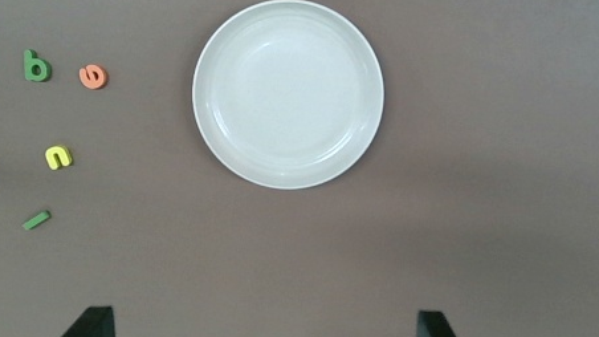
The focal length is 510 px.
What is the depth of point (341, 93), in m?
0.550
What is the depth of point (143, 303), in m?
0.608
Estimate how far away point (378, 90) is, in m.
0.533
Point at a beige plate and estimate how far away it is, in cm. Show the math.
Position in the image: (286, 93)
Endpoints: (220, 27), (355, 162)
Apparent size = sqrt((355 - 220)**2 + (162 - 27)**2) = 191 px
Physical size ~ 19.9 cm
Depth = focal length * physical size / apparent size = 510 * 19.9 / 191 = 53.1 cm
